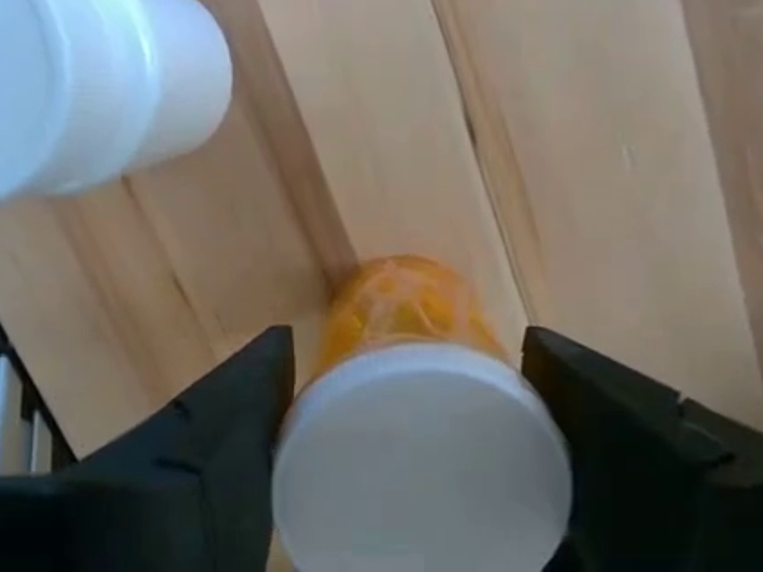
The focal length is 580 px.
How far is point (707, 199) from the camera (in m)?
0.14
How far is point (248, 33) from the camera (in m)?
0.13
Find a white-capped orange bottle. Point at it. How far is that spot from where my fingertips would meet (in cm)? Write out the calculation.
Where the fingertips would meet: pixel (415, 347), depth ≈ 10.9 cm
White-capped orange bottle: pixel (419, 428), depth ≈ 7.9 cm
Forward = object depth − fingertip depth = 7.9 − 10.9 = -3.0 cm
Right of the fingertips ≈ -0.2 cm
Down from the fingertips ≈ 0.6 cm
Straight-line distance = √(forward² + right² + down²) = √((-3.0)² + (-0.2)² + 0.6²) = 3.1 cm
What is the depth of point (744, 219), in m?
0.14
